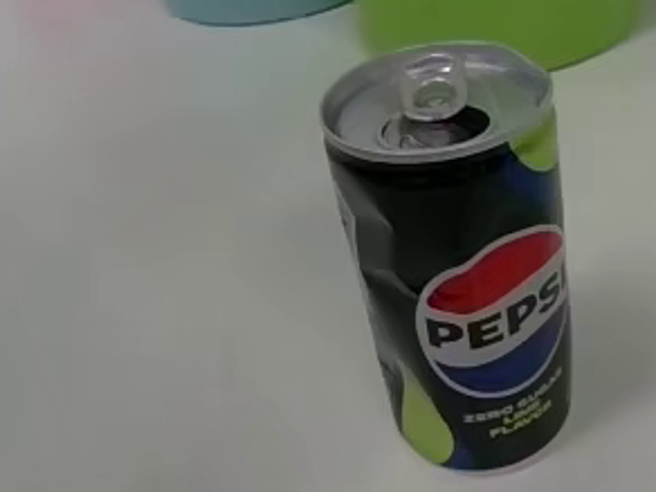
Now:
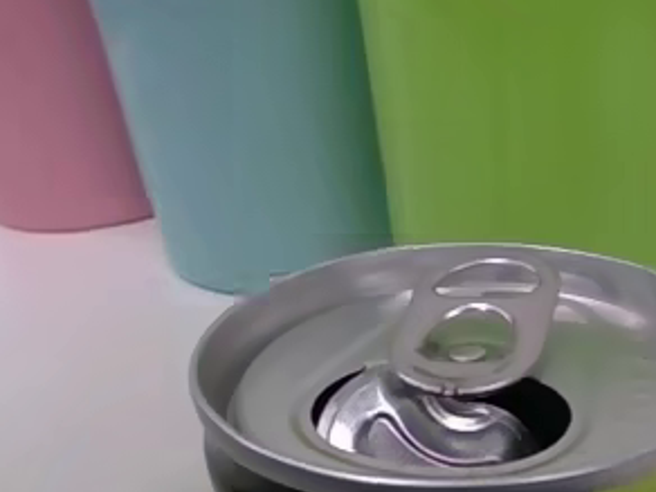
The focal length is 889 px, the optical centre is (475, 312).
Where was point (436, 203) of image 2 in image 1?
out of view
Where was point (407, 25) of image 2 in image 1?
out of view
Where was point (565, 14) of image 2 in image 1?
out of view
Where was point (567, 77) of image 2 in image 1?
out of view
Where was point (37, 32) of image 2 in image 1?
out of view
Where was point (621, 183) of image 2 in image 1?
out of view
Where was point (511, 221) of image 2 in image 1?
out of view
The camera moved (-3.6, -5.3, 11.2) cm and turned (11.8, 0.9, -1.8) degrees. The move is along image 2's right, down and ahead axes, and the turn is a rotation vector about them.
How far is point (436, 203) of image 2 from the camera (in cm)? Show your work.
In image 1: out of view, so can't triangulate
Depth by eye ≈ 31.2 cm
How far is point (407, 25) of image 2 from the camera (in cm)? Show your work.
In image 1: out of view, so can't triangulate
Depth by eye ≈ 28.2 cm
